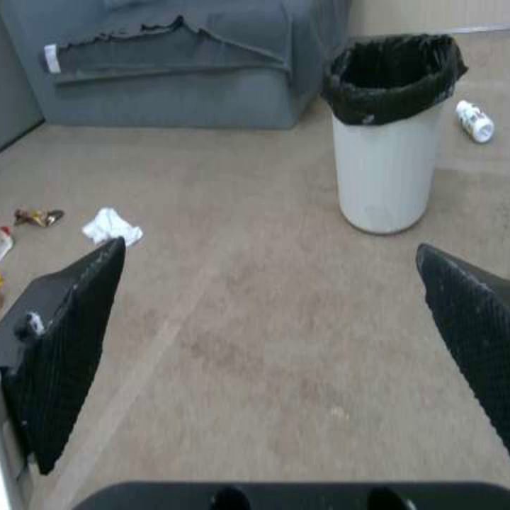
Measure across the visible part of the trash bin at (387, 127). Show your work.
True size: about 21.2 cm
Edges: (332, 111), (437, 142)
Size in pixels = sqrt((437 - 332)^2 + (142 - 111)^2) = 109 px
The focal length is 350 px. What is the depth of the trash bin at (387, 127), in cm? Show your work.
Distance = focal length * true size / size in pixels = 350 * 21.2 / 109 = 68.1 cm
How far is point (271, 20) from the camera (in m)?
1.064
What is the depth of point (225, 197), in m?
1.040
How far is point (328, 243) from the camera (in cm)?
81.8
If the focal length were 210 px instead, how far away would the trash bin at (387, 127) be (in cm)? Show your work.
Distance = focal length * true size / size in pixels = 210 * 21.2 / 109 = 40.8 cm
